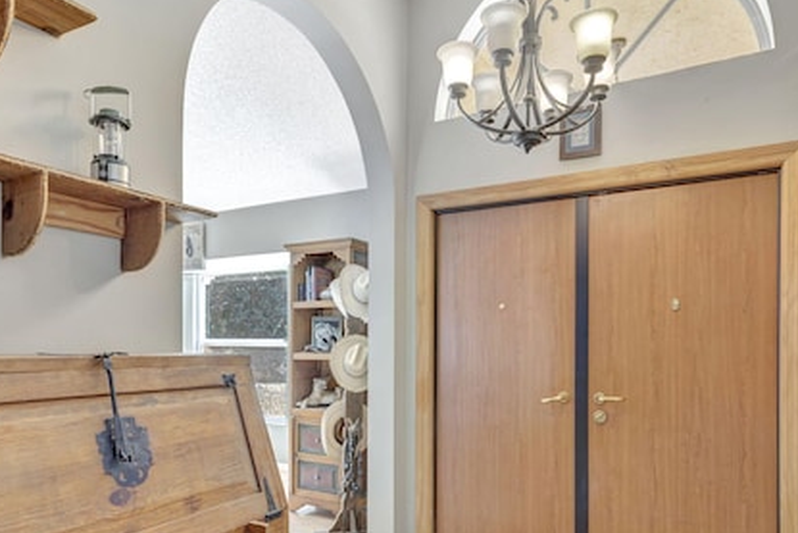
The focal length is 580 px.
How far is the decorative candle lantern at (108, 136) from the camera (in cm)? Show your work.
Edge pixels: (107, 85), (113, 183)
Actual span ≈ 26.6 cm
Apparent span = √((113 − 107)² + (183 − 85)²) = 98 px
Depth = focal length × actual span ÷ apparent span = 580 × 26.6 ÷ 98 = 157.4 cm
